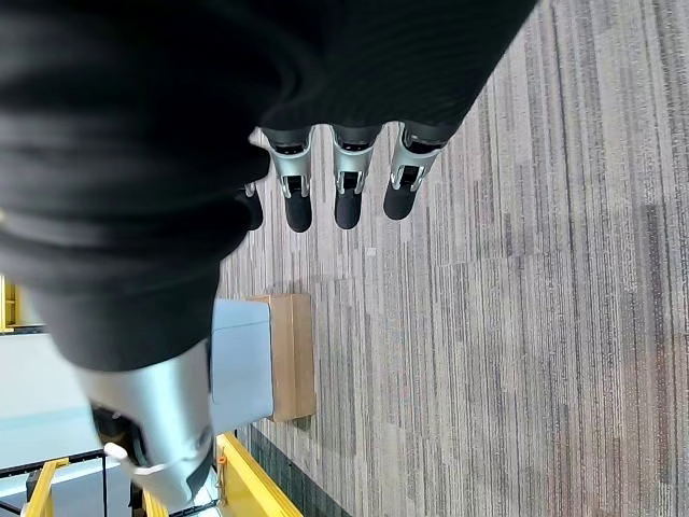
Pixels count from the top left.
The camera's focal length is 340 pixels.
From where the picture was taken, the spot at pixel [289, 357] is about 1139 mm away.
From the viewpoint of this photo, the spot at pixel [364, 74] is 66 mm away.
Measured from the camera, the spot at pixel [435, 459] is 758 mm away.
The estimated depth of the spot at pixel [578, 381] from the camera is 528 mm.
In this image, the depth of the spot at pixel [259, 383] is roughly 1090 mm.
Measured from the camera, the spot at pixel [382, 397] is 890 mm away.
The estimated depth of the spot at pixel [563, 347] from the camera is 542 mm.
